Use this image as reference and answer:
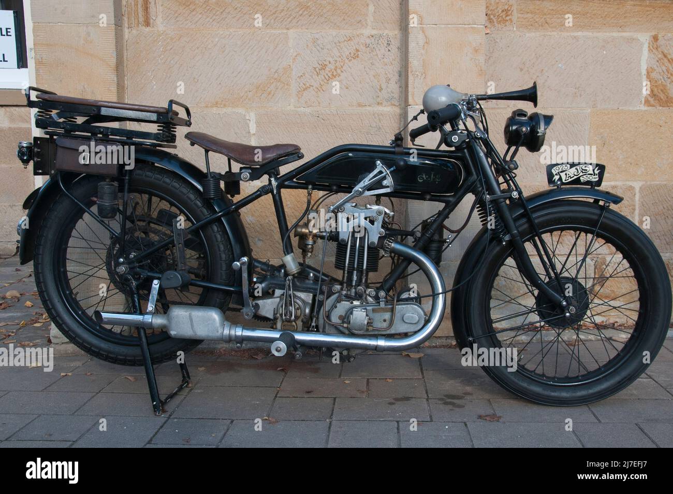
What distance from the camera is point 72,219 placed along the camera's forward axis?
339cm

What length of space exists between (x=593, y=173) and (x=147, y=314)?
7.62ft

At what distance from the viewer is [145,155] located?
10.8 feet

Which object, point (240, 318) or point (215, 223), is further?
point (240, 318)

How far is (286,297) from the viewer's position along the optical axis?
10.5 feet

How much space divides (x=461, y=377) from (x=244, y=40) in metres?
2.50

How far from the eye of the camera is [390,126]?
13.5ft

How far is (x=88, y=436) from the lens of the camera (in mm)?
2867

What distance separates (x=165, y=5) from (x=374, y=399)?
281cm

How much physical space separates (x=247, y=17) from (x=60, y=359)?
8.09ft

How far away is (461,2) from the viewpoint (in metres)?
3.89

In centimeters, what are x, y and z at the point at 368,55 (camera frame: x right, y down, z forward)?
(21, -124, 410)

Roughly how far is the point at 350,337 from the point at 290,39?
6.85 feet

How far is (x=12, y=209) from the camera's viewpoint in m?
6.96

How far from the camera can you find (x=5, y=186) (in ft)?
22.9

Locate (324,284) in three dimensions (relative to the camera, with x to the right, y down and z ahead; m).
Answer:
(-0.06, 0.19, 3.21)

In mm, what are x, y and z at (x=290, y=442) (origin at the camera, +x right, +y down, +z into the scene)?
(-202, 862, 2789)

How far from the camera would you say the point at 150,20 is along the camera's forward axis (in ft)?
13.5

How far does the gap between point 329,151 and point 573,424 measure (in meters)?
1.73

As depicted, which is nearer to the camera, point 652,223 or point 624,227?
point 624,227
